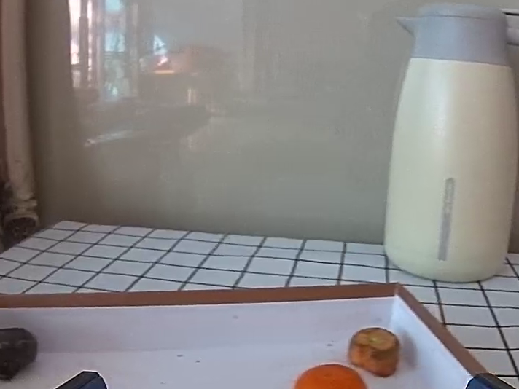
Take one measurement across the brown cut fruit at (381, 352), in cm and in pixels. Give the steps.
Actual size ≈ 3.5 cm
Edges: (351, 339), (399, 360)
Apparent size = √((399 − 351)² + (360 − 339)²) = 52 px
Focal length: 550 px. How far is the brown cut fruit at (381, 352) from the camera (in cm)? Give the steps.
Depth = focal length × actual size / apparent size = 550 × 3.5 / 52 = 37.0 cm
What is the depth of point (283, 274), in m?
0.54
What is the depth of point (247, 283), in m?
0.51
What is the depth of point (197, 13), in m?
0.63
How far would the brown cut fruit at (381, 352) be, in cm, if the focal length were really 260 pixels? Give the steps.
Depth = focal length × actual size / apparent size = 260 × 3.5 / 52 = 17.5 cm
